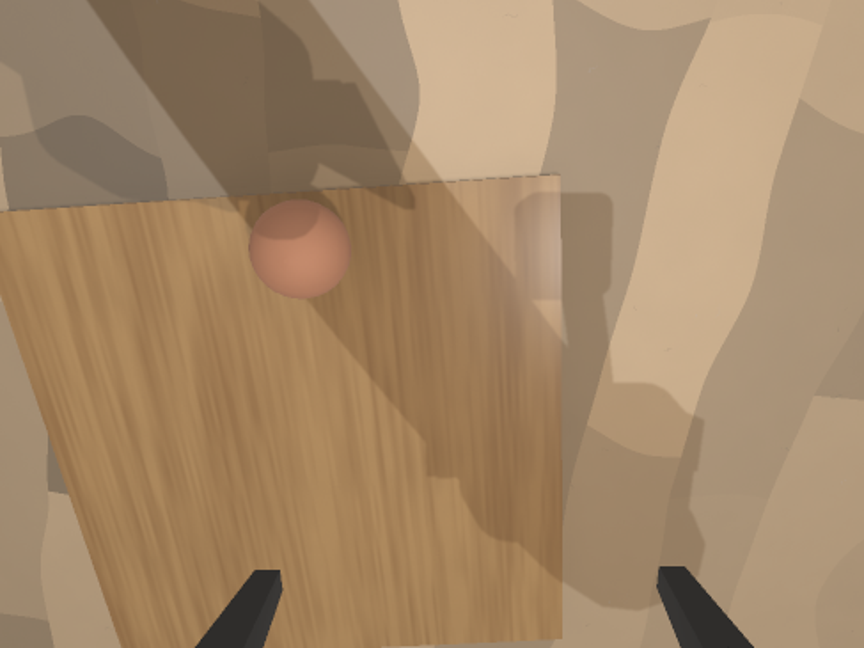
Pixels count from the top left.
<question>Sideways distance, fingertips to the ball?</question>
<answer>6.0 cm to the left</answer>
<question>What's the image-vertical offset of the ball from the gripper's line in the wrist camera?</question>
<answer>3.3 cm up</answer>
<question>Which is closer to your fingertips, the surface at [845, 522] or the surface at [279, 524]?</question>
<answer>the surface at [279, 524]</answer>
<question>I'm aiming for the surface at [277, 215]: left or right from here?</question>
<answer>left</answer>
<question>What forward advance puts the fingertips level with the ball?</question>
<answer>12.5 cm</answer>
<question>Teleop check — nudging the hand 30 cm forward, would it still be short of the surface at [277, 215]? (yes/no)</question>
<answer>no</answer>
